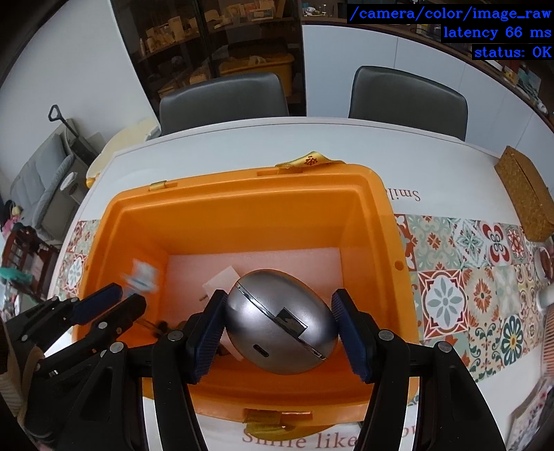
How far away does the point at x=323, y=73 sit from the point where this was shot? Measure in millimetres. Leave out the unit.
685
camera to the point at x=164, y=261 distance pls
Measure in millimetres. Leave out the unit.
291
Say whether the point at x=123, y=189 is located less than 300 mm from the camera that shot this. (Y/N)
N
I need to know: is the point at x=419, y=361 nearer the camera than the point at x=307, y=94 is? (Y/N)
Y
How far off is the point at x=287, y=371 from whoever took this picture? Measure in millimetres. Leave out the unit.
92
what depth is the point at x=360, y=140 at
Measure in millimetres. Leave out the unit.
414
